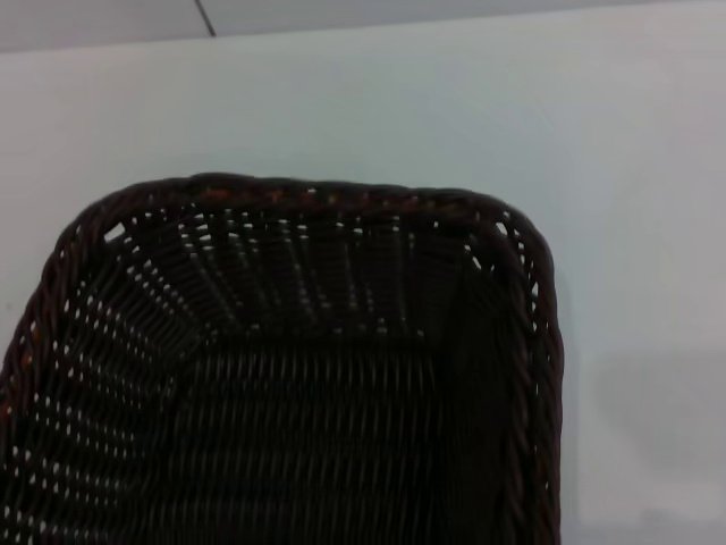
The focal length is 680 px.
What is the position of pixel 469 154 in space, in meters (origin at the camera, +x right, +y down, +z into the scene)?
(0.058, -0.070, 0.403)

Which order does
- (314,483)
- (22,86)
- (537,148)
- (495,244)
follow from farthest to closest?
(22,86)
(537,148)
(314,483)
(495,244)

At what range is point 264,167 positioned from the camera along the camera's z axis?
42.6 centimetres

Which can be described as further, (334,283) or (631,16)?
(631,16)

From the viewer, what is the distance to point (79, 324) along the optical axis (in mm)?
287

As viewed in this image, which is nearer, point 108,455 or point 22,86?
point 108,455

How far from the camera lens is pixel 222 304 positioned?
0.343 metres

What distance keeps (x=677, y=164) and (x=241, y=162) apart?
0.254m

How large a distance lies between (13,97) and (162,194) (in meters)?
0.288

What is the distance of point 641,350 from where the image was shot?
1.072ft

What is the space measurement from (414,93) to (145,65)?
0.656 feet

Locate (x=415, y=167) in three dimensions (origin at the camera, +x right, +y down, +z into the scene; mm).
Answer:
(27, -63, 406)

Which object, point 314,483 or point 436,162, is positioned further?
point 436,162

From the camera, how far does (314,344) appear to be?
1.142 feet

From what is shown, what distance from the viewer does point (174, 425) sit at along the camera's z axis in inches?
13.38

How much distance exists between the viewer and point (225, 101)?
461 mm

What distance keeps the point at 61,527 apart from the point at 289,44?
1.106ft

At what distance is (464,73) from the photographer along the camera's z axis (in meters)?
0.437

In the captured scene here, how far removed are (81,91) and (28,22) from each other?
6.8 cm

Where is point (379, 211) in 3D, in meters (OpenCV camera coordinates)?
(0.003, -0.025, 0.271)

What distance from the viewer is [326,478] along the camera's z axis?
0.315m

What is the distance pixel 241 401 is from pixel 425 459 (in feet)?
0.314

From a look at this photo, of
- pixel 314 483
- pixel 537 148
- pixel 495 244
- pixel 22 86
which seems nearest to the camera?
pixel 495 244
